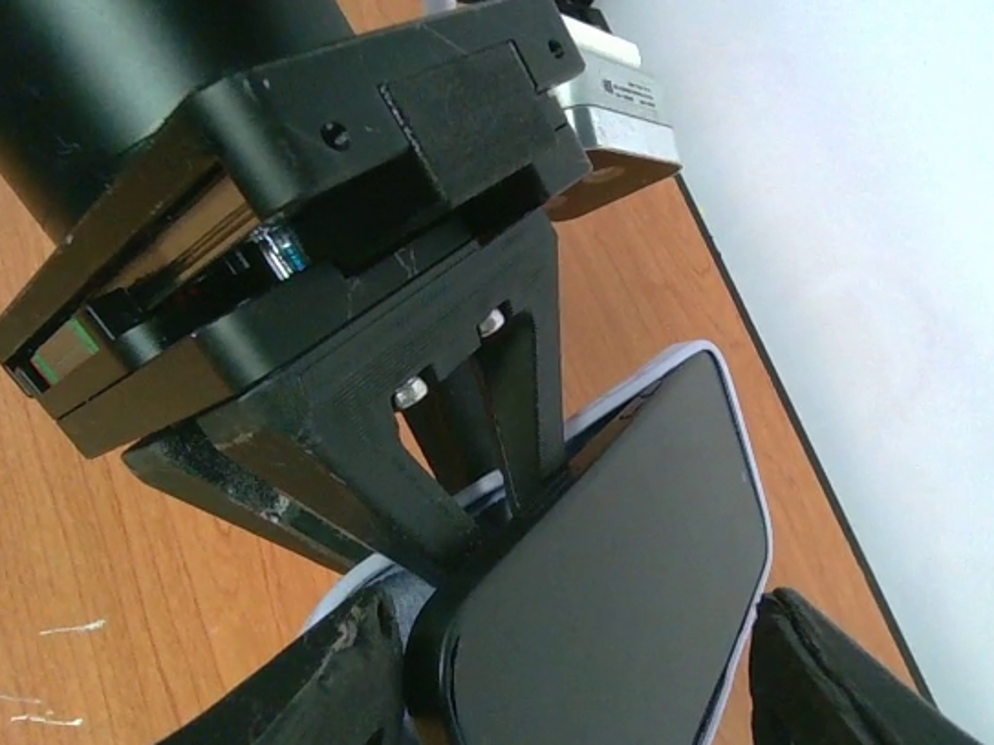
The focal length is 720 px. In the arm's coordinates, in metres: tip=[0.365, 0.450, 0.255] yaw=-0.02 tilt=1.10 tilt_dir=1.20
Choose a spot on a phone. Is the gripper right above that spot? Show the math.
Phone: at (570, 667)
Where the gripper would land: (517, 631)
Gap right in the image ≈ 0.015 m
Gap up in the image ≈ -0.004 m
Image right, in the arm's axes = (cos(yaw), sin(yaw)) = (cos(-0.02), sin(-0.02)) = (1.000, -0.020)
Image up, in the arm's axes = (-sin(yaw), cos(yaw)) = (0.020, 1.000)
Move = gap right * image right + gap up * image up = 0.015 * (1.000, -0.020) + (-0.004) * (0.020, 1.000) = (0.015, -0.004) m
New position = tip + move = (0.365, 0.450) + (0.015, -0.004) = (0.380, 0.446) m
Distance to move = sqrt(0.015^2 + (-0.004)^2) = 0.016 m
Lined up (within 0.02 m)? 0.016 < 0.02, so yes
